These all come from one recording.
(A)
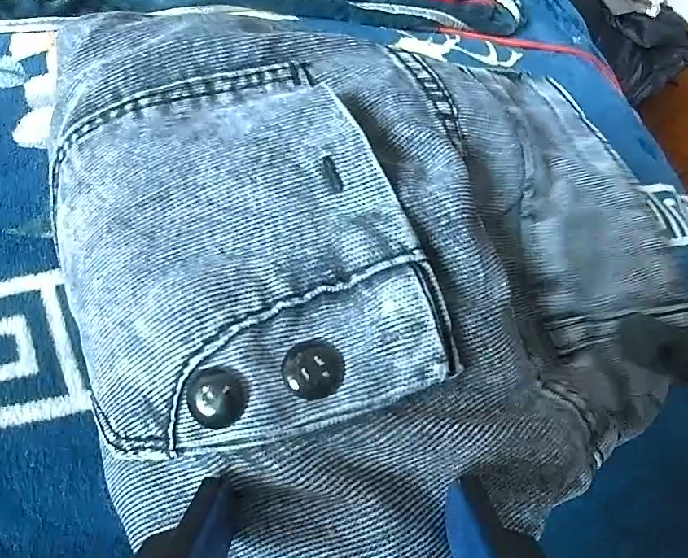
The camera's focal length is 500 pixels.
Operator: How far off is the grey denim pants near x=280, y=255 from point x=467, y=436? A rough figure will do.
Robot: Looks like 7 cm.
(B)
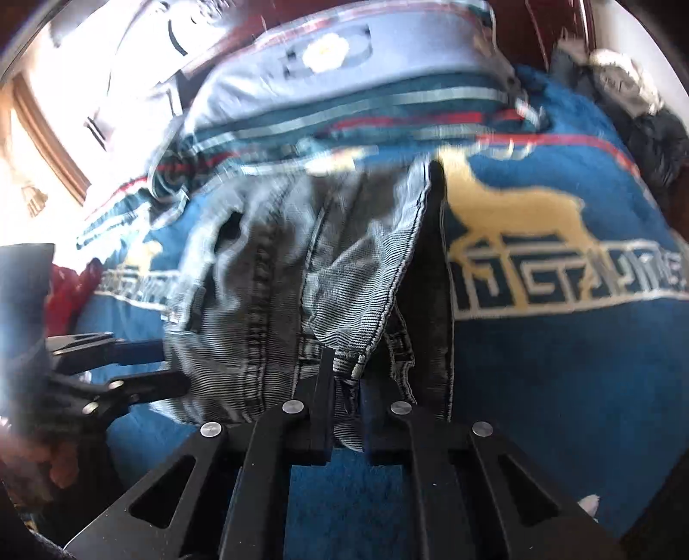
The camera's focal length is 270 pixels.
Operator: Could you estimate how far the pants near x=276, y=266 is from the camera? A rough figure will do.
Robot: Looks like 16 cm.
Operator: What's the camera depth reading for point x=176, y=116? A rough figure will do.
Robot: Around 48 cm.
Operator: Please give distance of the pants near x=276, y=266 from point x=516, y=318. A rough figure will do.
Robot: Looks like 17 cm.
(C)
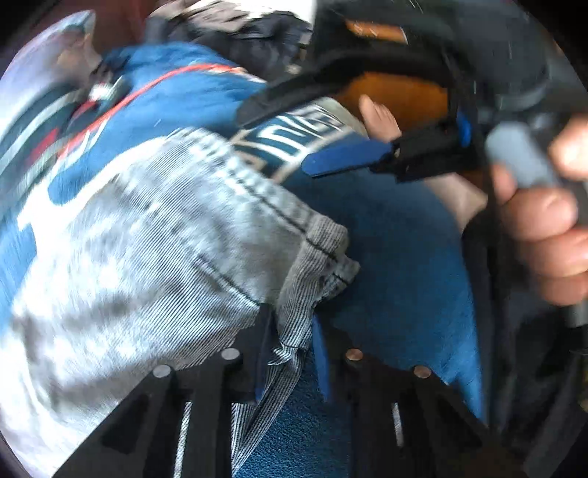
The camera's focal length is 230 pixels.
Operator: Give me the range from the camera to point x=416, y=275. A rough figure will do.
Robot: The depth is 14 cm.
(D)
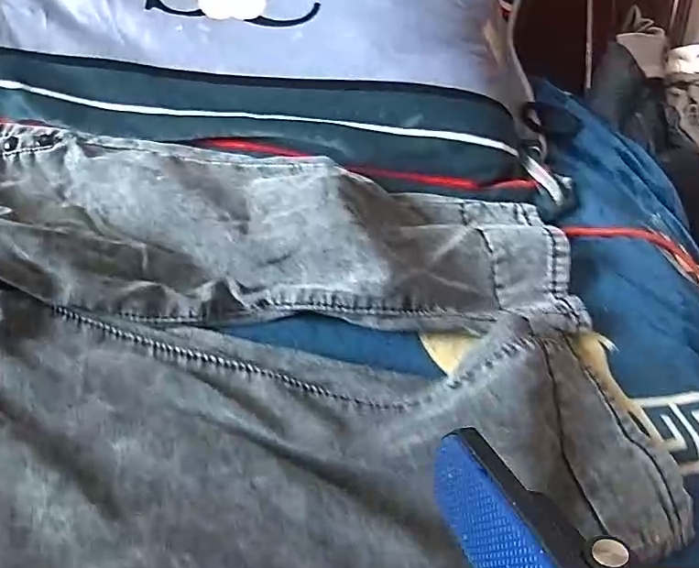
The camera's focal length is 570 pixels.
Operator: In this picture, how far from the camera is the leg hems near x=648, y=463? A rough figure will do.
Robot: It's 28 cm away.
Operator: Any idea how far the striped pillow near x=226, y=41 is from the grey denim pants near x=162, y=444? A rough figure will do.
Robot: The distance is about 37 cm.
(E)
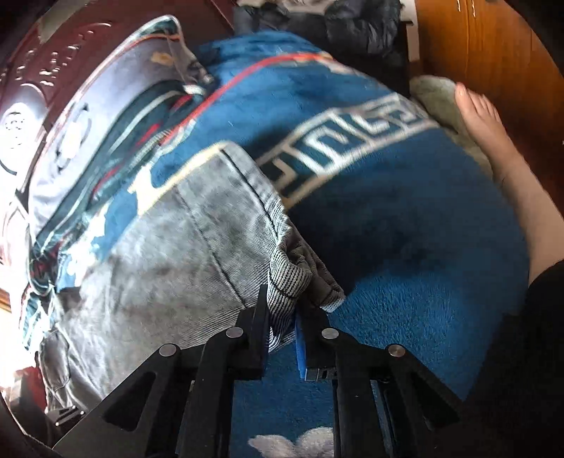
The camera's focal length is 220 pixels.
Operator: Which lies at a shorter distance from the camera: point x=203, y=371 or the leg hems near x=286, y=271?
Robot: Point x=203, y=371 is closer to the camera.
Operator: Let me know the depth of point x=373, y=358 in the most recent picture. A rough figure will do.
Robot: Estimated at 6 cm.
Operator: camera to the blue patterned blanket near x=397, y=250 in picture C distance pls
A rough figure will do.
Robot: It's 15 cm away.
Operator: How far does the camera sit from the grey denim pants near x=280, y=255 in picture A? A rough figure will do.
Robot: 13 cm from the camera.
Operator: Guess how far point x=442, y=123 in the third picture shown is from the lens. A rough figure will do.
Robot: Looks like 9 cm.
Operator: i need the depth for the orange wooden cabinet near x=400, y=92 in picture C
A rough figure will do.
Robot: 84 cm, roughly.
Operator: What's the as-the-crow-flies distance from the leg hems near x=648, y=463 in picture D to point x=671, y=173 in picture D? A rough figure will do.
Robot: roughly 47 cm
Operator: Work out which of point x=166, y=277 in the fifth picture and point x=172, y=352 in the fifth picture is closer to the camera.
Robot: The closer one is point x=172, y=352 in the fifth picture.
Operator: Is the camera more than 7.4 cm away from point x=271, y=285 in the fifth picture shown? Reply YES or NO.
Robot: YES
